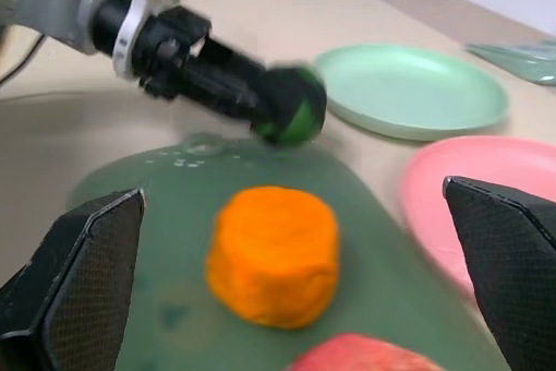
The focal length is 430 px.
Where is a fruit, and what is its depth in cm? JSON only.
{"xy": [273, 267], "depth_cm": 19.4}
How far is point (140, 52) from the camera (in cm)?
28.9
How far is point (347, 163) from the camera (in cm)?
34.5
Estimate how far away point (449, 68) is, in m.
0.473
